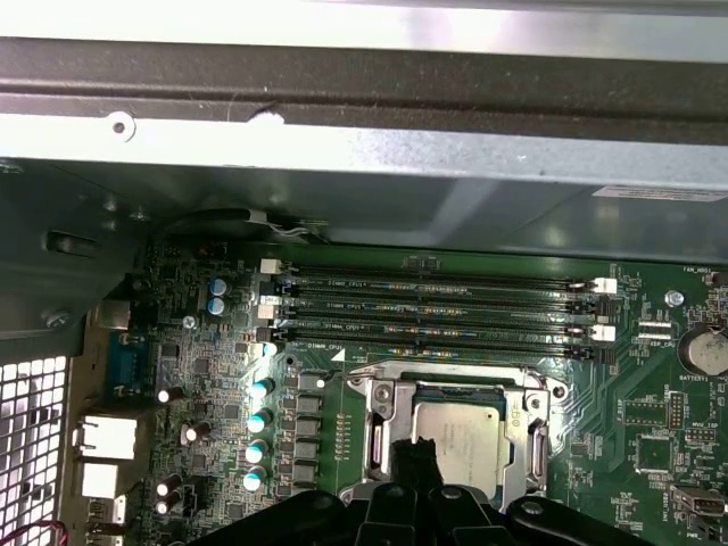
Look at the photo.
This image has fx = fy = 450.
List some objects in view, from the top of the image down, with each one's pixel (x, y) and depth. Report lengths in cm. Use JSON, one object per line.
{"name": "black cable", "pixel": [189, 220], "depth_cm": 16.0}
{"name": "cylindrical capacitor", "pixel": [217, 287], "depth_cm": 20.9}
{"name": "cylindrical capacitor", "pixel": [215, 306], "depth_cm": 20.9}
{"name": "cylindrical capacitor", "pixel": [270, 349], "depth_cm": 20.6}
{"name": "black square chip", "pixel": [168, 350], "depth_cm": 21.5}
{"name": "black square chip", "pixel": [200, 365], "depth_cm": 21.5}
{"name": "green motherboard", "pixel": [596, 388], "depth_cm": 20.8}
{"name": "cylindrical capacitor", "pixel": [259, 389], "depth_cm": 20.6}
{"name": "cylindrical capacitor", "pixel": [173, 394], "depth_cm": 20.8}
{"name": "black square chip", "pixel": [230, 411], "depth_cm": 21.3}
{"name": "cylindrical capacitor", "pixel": [259, 420], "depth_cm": 20.4}
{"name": "metal CPU socket", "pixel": [488, 425], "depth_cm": 20.1}
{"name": "cylindrical capacitor", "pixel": [199, 430], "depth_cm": 20.6}
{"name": "cylindrical capacitor", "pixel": [258, 448], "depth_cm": 20.4}
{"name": "cylindrical capacitor", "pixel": [256, 476], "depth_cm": 20.5}
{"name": "cylindrical capacitor", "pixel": [172, 482], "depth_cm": 20.6}
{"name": "cylindrical capacitor", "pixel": [165, 504], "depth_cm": 20.1}
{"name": "black square chip", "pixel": [234, 511], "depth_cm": 21.2}

